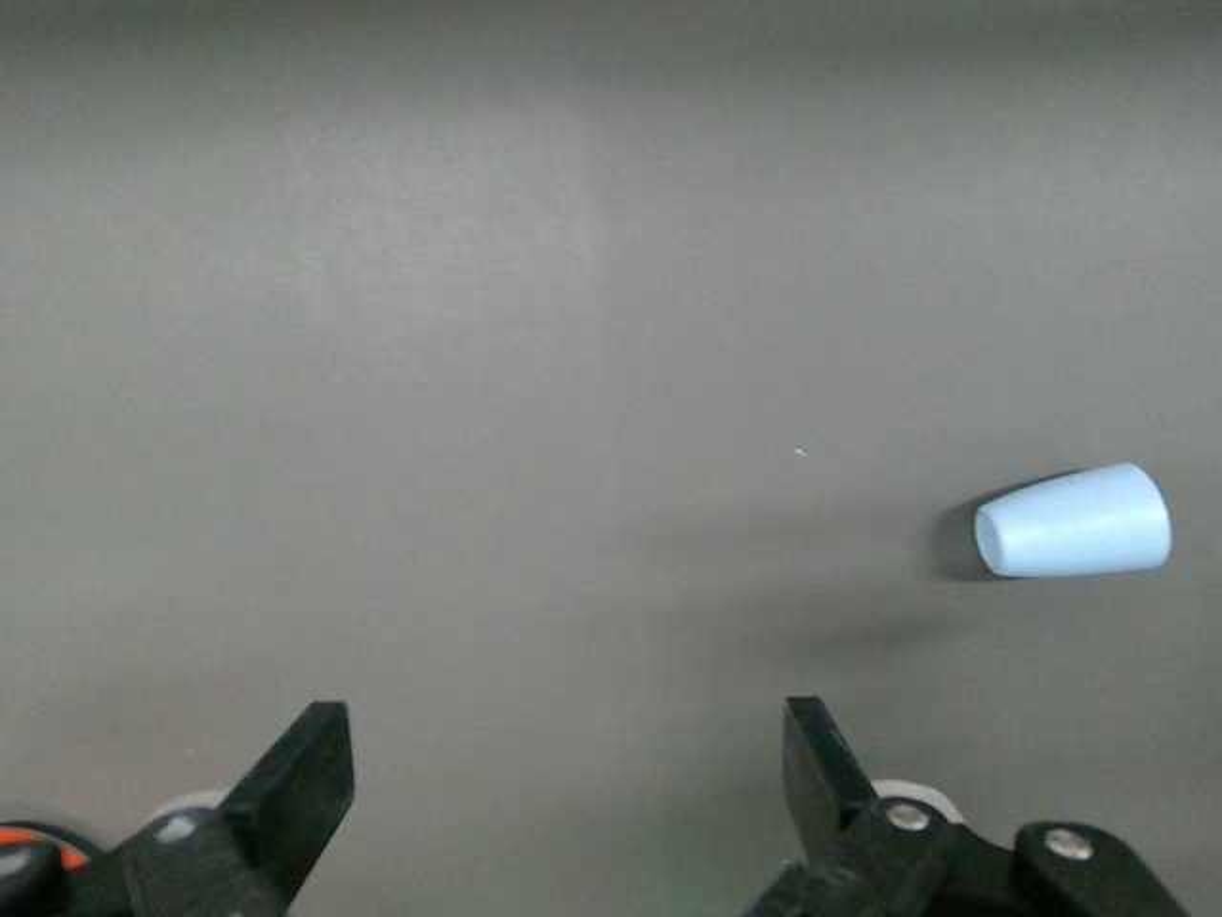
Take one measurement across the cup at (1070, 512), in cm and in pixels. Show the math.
True span ≈ 7.3 cm
Endpoints: (1066, 476), (1078, 575)
Span in the image = √((1078 - 1066)² + (575 - 476)²) = 100 px
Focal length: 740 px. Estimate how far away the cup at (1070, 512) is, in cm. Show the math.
Depth = focal length · true span / span in the image = 740 · 7.3 / 100 = 54.0 cm
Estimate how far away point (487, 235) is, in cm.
54.3
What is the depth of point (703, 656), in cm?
59.6
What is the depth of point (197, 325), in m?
0.553
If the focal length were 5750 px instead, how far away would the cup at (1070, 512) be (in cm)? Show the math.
Depth = focal length · true span / span in the image = 5750 · 7.3 / 100 = 419.8 cm
